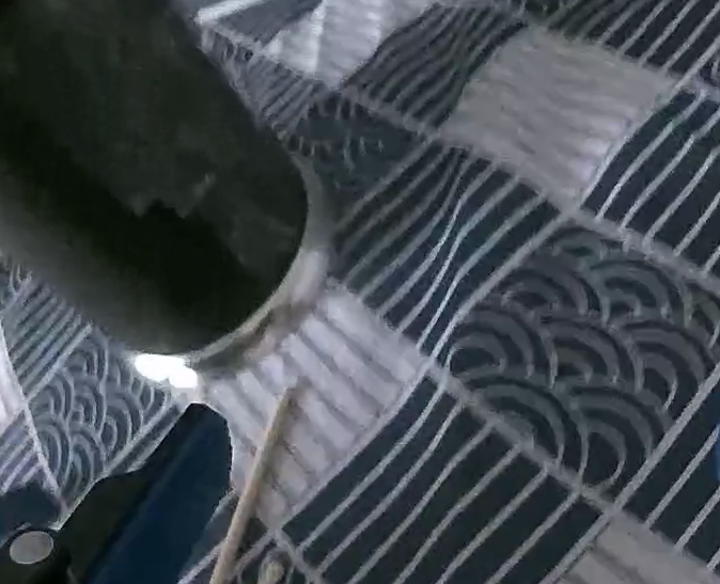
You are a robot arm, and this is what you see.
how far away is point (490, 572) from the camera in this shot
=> 16.9 centimeters, roughly.
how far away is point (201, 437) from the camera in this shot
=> 10.6 centimeters, roughly.
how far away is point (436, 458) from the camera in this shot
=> 19.3 centimeters, roughly.
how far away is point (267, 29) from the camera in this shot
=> 37.1 centimeters, roughly.
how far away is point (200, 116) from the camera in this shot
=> 19.4 centimeters, roughly.
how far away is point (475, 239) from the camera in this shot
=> 22.7 centimeters, roughly.
